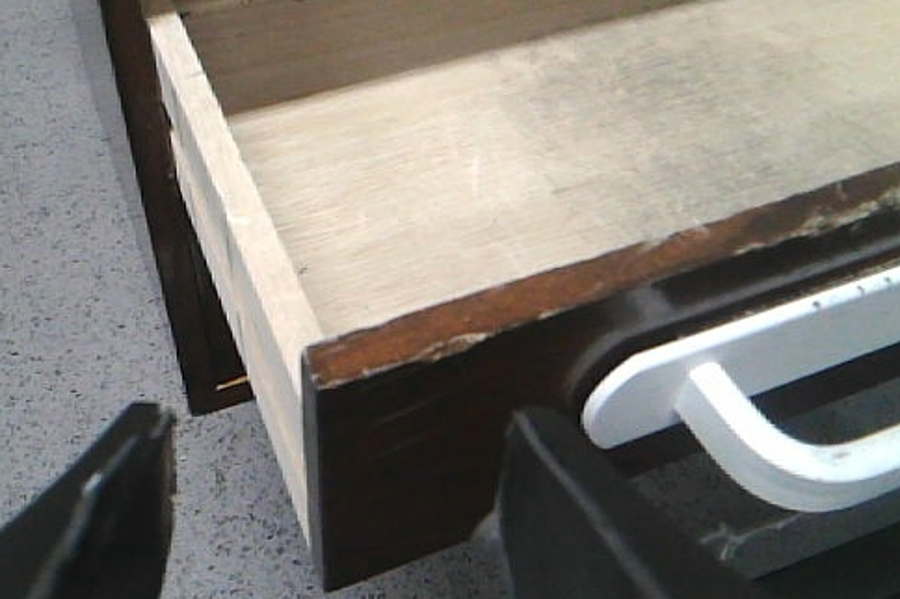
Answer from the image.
Robot, how far are your fingertips from the white handle seen at (746, 432) in cm?
=> 9.7 cm.
How far is it, along the gripper's heading, from the fingertips to the drawer seen at (525, 151) in cm?
=> 19.5 cm.
Right or left: which way to slide the gripper toward the drawer seen at (525, 151)?
=> Right.
